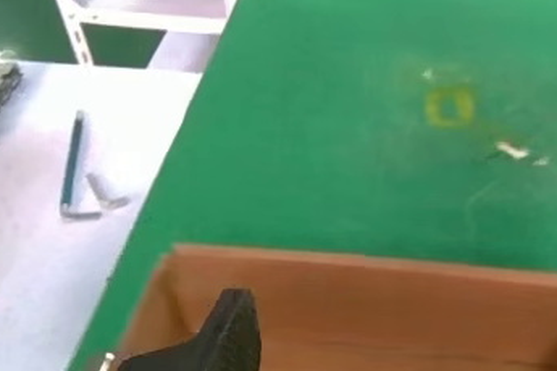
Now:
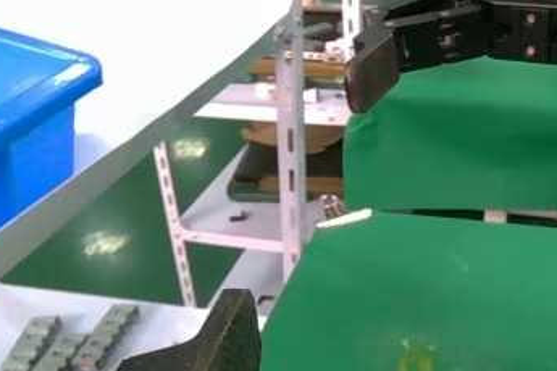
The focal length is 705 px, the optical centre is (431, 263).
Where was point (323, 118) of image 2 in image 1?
out of view
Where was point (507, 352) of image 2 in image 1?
out of view
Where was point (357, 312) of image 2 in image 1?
[350, 38]
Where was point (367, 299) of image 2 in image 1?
[361, 21]
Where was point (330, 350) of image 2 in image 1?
[320, 89]
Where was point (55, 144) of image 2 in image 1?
out of view
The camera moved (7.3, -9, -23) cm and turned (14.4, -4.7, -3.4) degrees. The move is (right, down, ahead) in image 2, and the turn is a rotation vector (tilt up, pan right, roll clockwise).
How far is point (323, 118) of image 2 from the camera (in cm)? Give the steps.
Same point in image 1: out of view, so can't triangulate
Depth ≈ 145.4 cm
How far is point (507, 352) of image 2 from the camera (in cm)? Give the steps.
Same point in image 1: out of view, so can't triangulate
Depth ≈ 75.6 cm
